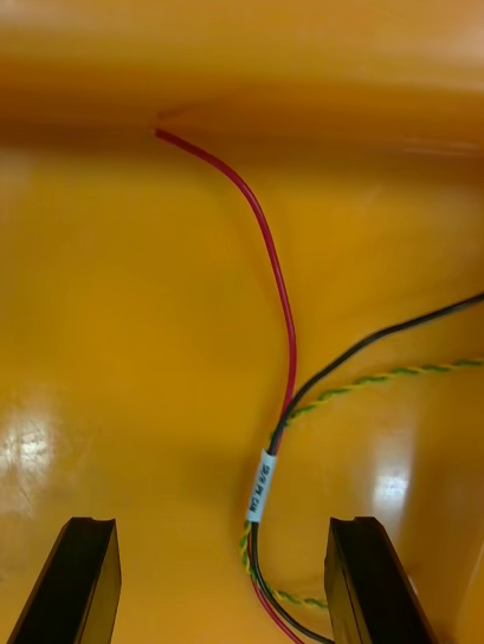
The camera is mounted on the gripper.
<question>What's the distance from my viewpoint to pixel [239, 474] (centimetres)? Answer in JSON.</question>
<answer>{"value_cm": 14.5}</answer>
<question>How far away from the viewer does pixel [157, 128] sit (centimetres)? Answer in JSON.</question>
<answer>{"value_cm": 10.8}</answer>
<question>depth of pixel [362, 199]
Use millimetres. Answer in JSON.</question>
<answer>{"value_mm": 116}</answer>
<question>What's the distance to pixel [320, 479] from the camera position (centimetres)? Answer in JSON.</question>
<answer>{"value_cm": 14.6}</answer>
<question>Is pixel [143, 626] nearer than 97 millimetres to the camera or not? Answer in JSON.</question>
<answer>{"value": false}</answer>
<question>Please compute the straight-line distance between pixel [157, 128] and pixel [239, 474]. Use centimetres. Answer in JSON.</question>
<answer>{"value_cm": 10.1}</answer>
